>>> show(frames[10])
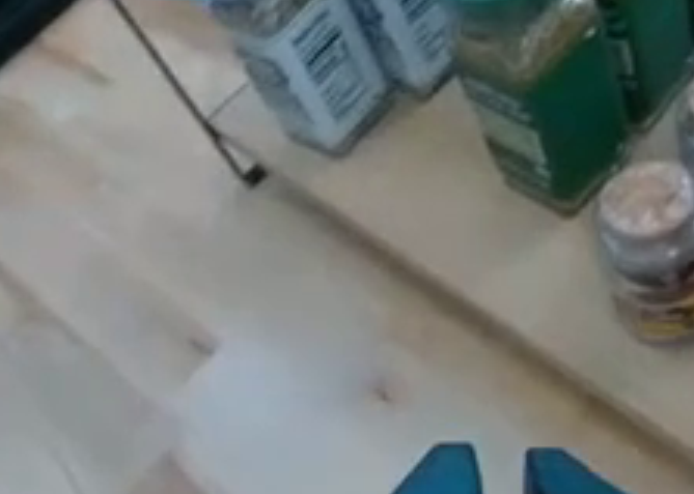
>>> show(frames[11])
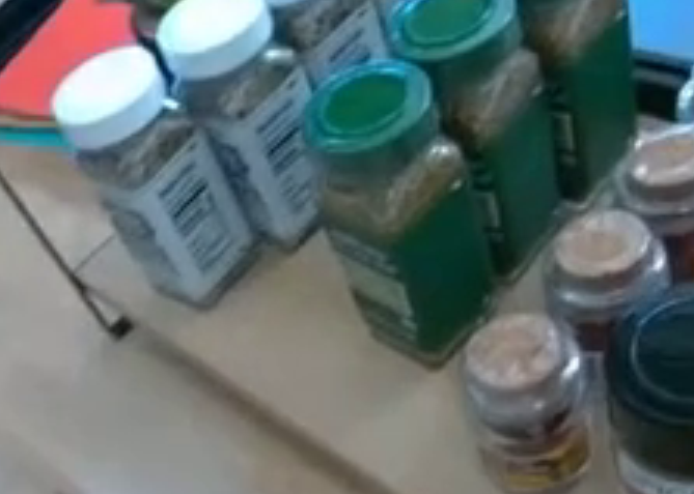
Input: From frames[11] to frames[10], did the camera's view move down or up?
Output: down
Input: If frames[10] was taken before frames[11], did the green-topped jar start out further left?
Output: no
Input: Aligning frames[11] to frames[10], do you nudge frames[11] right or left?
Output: right
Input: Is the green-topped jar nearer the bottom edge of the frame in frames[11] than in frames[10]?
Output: yes
